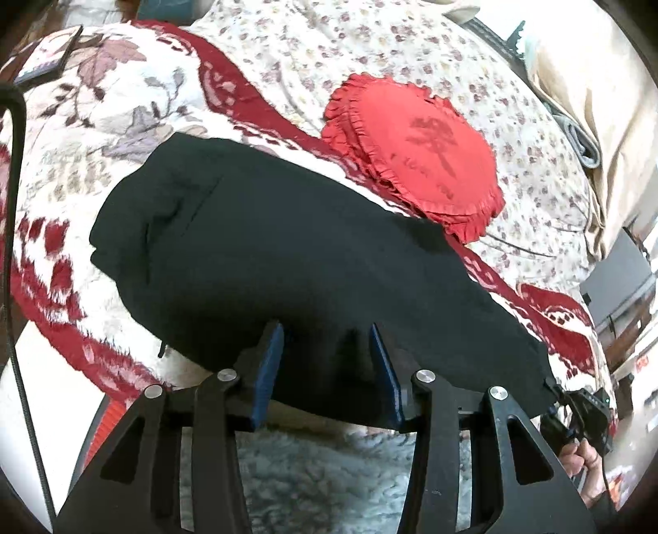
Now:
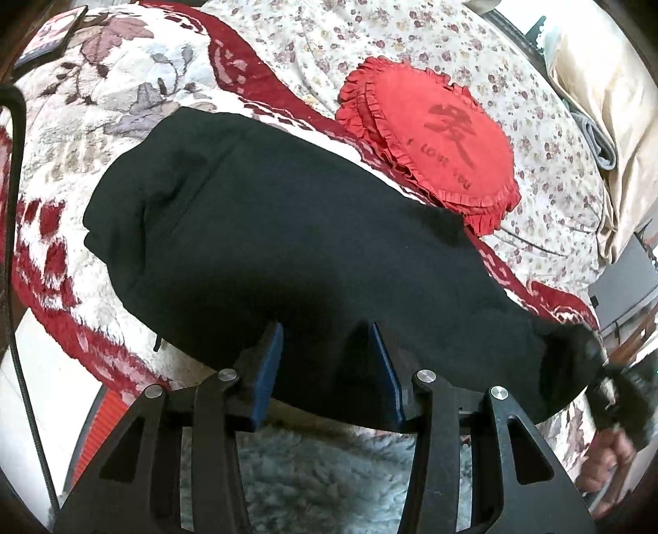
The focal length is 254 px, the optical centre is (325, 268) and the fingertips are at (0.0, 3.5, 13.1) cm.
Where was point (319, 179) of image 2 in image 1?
[303, 198]
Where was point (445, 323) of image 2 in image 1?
[438, 325]
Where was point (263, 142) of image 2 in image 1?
[253, 166]
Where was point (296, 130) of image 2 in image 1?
[283, 150]
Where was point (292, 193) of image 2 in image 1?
[284, 210]
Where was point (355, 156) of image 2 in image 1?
[339, 174]
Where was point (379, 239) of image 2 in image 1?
[366, 250]
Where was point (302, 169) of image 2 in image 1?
[288, 189]
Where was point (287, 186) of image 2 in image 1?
[278, 204]
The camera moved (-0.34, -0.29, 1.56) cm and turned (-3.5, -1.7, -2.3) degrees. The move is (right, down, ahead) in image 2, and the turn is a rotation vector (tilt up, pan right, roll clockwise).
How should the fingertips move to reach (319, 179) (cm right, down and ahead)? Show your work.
In image 1: (303, 198)
Lens distortion: small
Without the rotation = (303, 198) rotated by (3.5, 1.7, 2.3) degrees = (313, 180)
Shift in x = 313 - 319 = -6 px, too small to triangulate
Estimated depth ≈ 15.7 cm
Right of the camera ≈ -0.4 cm
Down from the camera ≈ -5.8 cm
From the fingertips = (right, down, depth) - fingertips = (-0.4, -5.8, 15.7) - (0.0, 3.5, 13.1) = (-0.4, -9.3, 2.6) cm
Would the fingertips close on that exact spot? no
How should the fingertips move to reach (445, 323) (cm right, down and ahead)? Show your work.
In image 1: (438, 325)
Lens distortion: too large to triangulate
Estimated depth ≈ 14.1 cm
Right of the camera ≈ 7.3 cm
Down from the camera ≈ 3.3 cm
From the fingertips = (right, down, depth) - fingertips = (7.3, 3.3, 14.1) - (0.0, 3.5, 13.1) = (7.3, -0.2, 1.0) cm
Would the fingertips close on that exact spot? no
